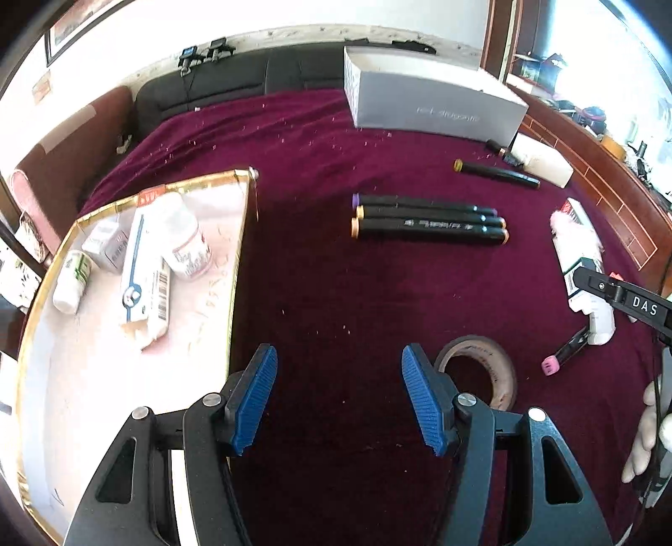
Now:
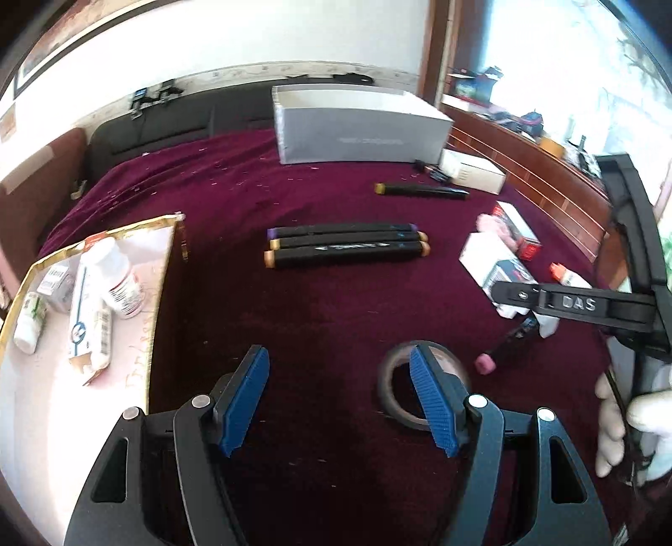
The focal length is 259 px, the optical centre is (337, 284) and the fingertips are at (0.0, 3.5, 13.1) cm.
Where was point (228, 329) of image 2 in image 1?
[303, 301]
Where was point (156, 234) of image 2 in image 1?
[223, 191]
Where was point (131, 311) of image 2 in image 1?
[195, 274]
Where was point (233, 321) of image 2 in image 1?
[308, 292]
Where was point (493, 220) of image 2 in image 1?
[566, 218]
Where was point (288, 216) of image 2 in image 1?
[367, 183]
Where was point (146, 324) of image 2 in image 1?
[213, 288]
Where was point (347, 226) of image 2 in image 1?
[428, 202]
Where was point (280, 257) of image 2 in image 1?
[365, 227]
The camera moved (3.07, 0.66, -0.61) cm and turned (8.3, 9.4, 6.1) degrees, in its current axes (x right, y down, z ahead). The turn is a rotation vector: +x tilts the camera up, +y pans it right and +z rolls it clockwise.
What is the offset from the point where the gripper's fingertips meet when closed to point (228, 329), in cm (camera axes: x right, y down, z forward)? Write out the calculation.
Same point in image 1: (303, 301)
Lens distortion: too large to triangulate
Estimated depth ~ 16.4 cm
Right of the camera ~ -7.4 cm
Down from the camera ~ 3.0 cm
From the fingertips = (right, down, depth) - fingertips = (-7.4, 3.0, 16.4) - (0.0, 3.5, 13.1) = (-7.4, -0.5, 3.3) cm
Between the fingers? no
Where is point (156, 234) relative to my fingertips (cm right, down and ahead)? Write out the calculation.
Same point in image 1: (223, 191)
Lens distortion: too large to triangulate
Estimated depth ~ 18.7 cm
Right of the camera ~ -16.2 cm
Down from the camera ~ -4.5 cm
From the fingertips = (right, down, depth) - fingertips = (-16.2, -4.5, 18.7) - (0.0, 3.5, 13.1) = (-16.2, -8.0, 5.6) cm
Between the fingers? no
